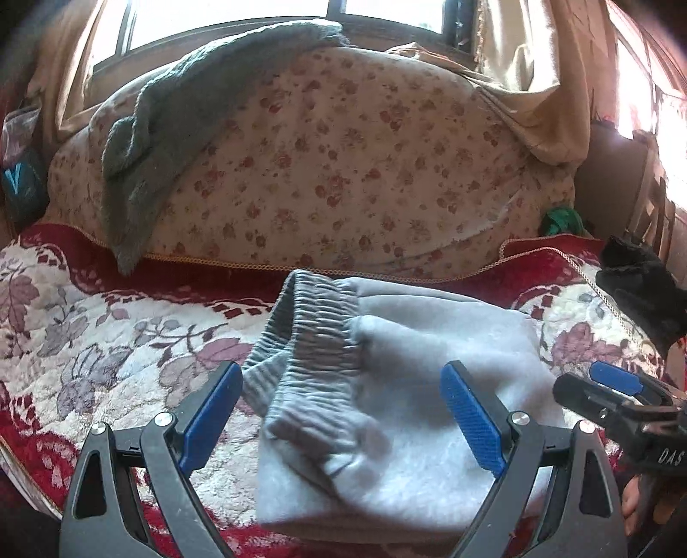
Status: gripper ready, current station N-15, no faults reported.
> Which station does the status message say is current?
N-15
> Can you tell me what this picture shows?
A gripper with blue pads is held open in front of a folded grey garment on a floral-covered seat, with a patterned backrest and bright windows behind it.
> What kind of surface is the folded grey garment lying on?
It is lying on a red and cream fabric cover with a floral pattern.
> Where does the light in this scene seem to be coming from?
Bright windows behind and to the right
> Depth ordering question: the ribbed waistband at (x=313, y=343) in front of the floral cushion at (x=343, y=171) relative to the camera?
Yes.
